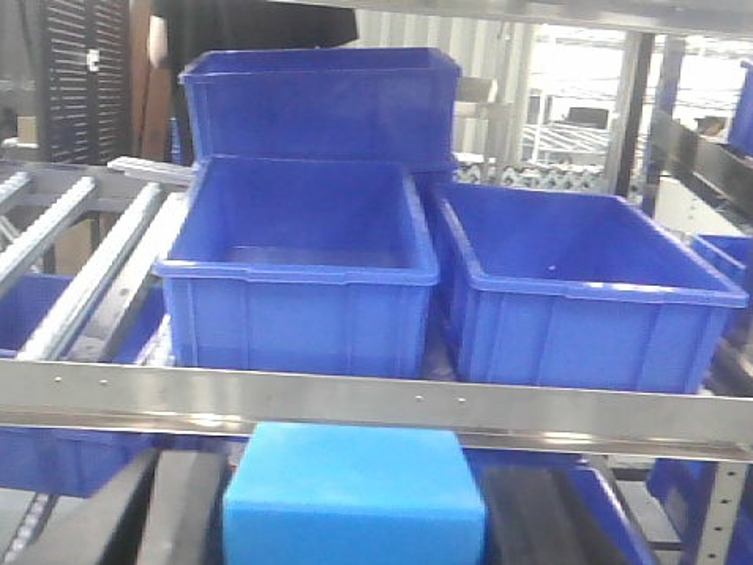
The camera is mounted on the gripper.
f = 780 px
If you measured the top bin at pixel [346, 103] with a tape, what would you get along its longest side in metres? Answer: It's about 0.462 meters long.
